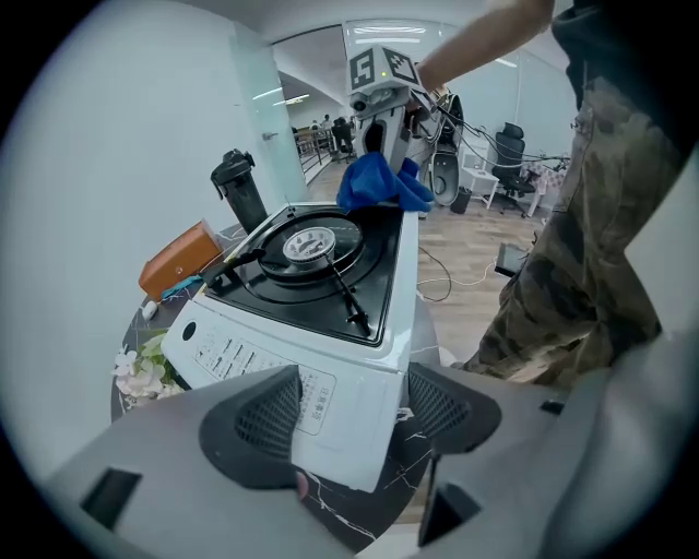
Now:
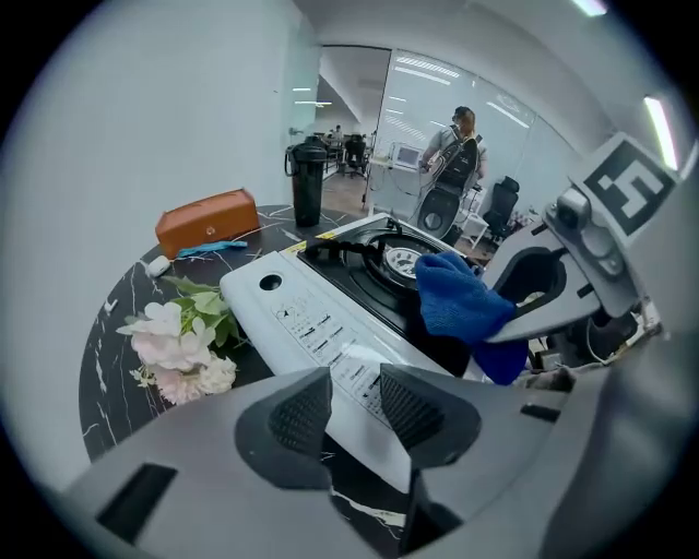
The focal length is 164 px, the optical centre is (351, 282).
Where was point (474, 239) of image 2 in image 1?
[487, 198]
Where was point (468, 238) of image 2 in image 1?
[480, 198]
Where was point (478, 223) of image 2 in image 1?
[488, 179]
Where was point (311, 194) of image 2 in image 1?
[248, 210]
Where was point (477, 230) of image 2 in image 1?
[488, 188]
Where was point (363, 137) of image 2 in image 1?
[346, 119]
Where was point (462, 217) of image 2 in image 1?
[469, 177]
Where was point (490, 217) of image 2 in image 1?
[500, 171]
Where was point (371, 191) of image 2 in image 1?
hidden
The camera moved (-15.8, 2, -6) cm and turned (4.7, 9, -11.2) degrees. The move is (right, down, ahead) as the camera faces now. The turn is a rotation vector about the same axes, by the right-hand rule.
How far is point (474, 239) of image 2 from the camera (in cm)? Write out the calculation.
Match in image 1: (487, 198)
Lens distortion: too large to triangulate
Depth by eye ~ 221.0 cm
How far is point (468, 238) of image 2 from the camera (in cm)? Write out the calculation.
Match in image 1: (480, 198)
Lens distortion: too large to triangulate
Depth by eye ~ 225.6 cm
